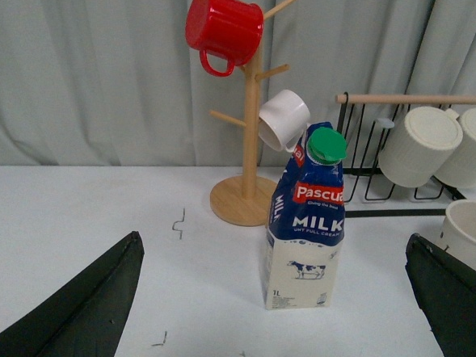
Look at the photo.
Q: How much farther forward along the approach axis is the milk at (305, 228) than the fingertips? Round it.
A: Around 15 centimeters forward.
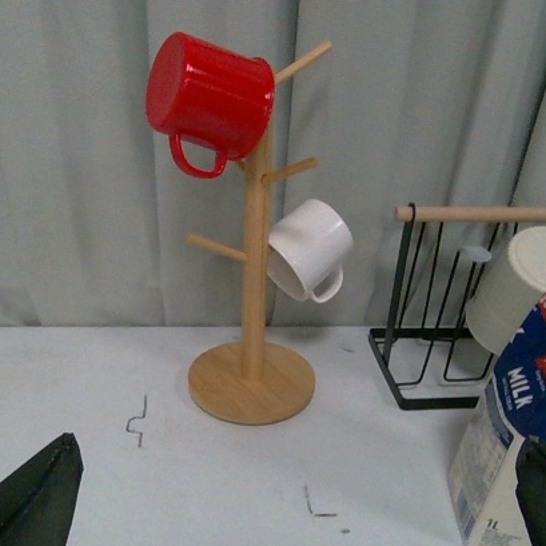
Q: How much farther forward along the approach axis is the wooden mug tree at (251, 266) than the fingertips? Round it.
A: Around 35 centimeters forward.
